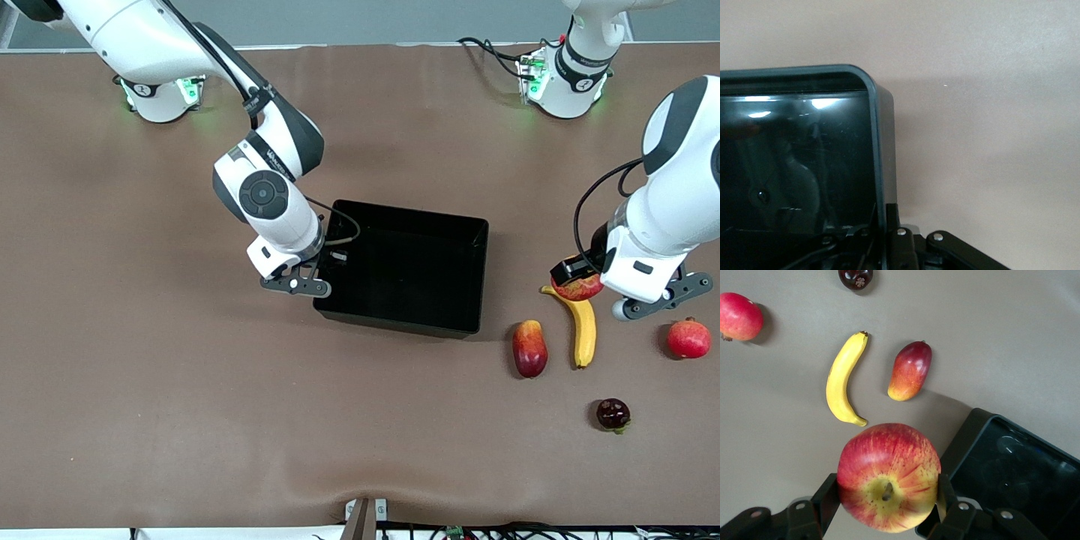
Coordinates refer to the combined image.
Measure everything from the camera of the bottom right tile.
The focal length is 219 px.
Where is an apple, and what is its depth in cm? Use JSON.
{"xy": [889, 476], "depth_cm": 12.9}
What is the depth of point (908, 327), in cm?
43.1
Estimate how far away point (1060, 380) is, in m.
0.45
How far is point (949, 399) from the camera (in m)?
0.46
